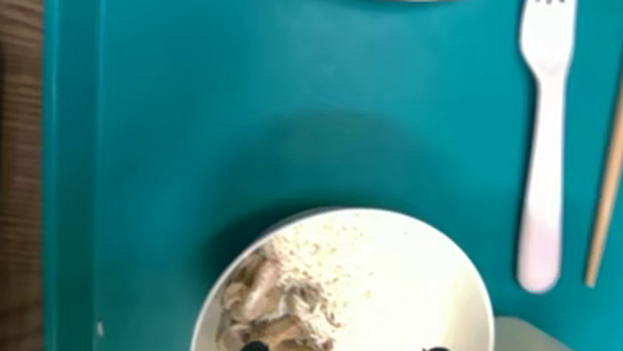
Input: Give the depth of the surface at (38, 305) relative to the camera. (in millimetres) Answer in JSON.
Output: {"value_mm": 234}
Input: I'd like to know the distance between the surface at (481, 174) and the surface at (492, 223). (in millimetres) Answer in JSON.
Output: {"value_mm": 26}
Input: If you measured straight from the surface at (169, 264) to the surface at (192, 310) with a ruler, what would you get? (in millimetres) Answer in JSON.
Output: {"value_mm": 24}
